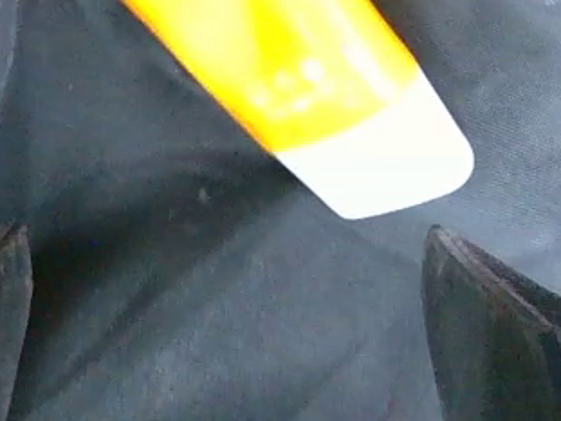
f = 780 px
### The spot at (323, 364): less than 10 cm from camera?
No

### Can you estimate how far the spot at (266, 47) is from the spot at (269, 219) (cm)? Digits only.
5.8

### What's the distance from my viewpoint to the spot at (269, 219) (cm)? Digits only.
18.7

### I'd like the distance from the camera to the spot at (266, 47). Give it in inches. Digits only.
5.4

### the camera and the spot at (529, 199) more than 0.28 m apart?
No

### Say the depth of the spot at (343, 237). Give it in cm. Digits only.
19.4

